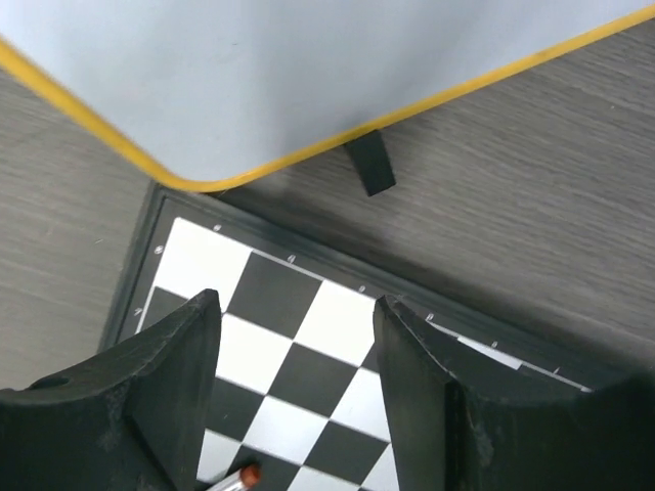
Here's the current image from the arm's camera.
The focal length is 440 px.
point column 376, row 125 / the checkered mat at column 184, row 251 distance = 100 mm
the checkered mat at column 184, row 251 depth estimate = 198 mm
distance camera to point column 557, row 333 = 235 mm
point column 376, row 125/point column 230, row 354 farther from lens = point column 230, row 354
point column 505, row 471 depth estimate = 59 mm
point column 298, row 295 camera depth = 205 mm
